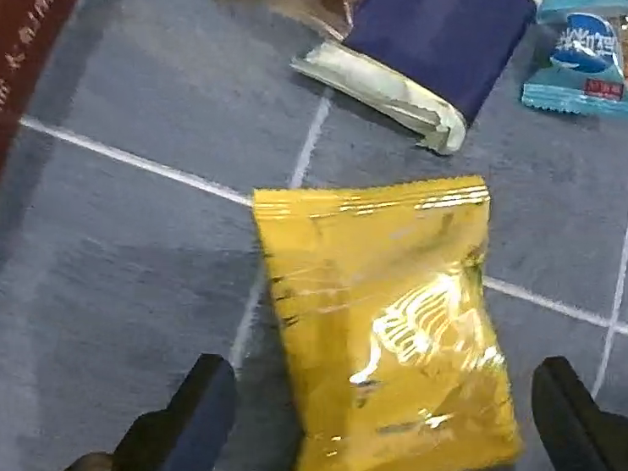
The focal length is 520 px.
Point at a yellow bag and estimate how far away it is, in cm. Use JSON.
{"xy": [391, 329], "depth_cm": 14.0}
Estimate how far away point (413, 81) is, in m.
0.157
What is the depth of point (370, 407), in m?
0.136
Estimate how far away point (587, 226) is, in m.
0.183
